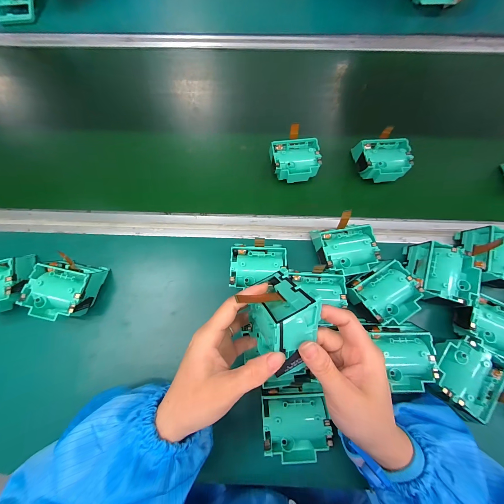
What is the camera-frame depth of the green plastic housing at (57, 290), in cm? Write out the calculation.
Edge pixels: (16, 303), (109, 269)
Physical size parallel to the image plane: about 13.3 cm
Size in pixels = sqrt((109 - 16)^2 + (303 - 269)^2) = 99 px
Focal length: about 240 px
Distance from the camera = focal length * physical size / size in pixels = 240 * 13.3 / 99 = 32.2 cm
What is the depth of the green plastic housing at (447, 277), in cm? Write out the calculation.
Edge pixels: (406, 269), (481, 269)
Physical size parallel to the image plane: about 10.3 cm
Size in pixels = 481 - 406 = 75 px
Distance from the camera = focal length * physical size / size in pixels = 240 * 10.3 / 75 = 33.0 cm
